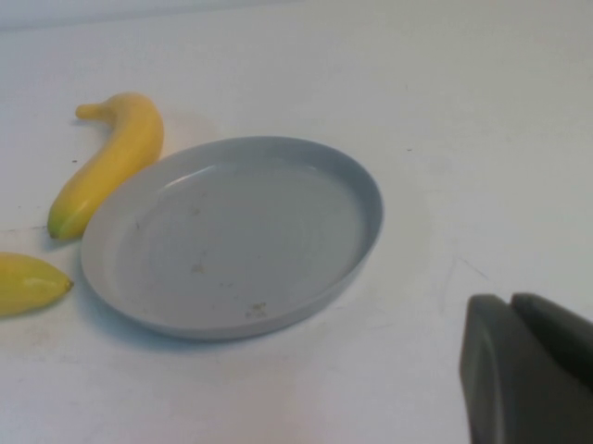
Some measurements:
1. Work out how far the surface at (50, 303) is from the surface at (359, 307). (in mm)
185 millimeters
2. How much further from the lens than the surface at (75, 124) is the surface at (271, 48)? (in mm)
87 millimeters
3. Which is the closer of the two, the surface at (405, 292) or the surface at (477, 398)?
The surface at (477, 398)
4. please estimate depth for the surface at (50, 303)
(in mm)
339 millimeters
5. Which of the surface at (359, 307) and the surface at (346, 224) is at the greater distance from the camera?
The surface at (346, 224)
